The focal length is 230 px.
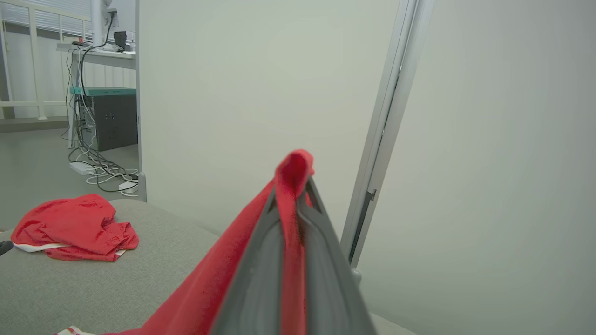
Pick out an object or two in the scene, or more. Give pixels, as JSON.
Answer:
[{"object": "garment", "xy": [219, 279]}]

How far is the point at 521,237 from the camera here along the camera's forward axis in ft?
1.52

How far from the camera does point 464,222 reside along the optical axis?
1.680 ft

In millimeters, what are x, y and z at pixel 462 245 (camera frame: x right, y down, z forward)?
(393, 190, 523)

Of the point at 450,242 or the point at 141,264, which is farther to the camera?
the point at 450,242

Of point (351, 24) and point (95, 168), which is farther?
point (95, 168)

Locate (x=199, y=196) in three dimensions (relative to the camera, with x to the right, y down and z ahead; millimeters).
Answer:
(-388, 126, 915)

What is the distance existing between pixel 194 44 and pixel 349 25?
1.757 ft

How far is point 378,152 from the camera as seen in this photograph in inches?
22.79

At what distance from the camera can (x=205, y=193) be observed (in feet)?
2.95

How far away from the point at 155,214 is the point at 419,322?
0.77 meters

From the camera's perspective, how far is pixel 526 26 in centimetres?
39.9

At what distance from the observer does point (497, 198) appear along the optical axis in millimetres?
474

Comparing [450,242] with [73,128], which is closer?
[450,242]

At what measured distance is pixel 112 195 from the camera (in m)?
1.25

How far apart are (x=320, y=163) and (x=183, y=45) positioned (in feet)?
2.12

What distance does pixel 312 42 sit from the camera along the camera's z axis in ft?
1.95

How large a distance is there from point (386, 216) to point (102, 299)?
597 mm
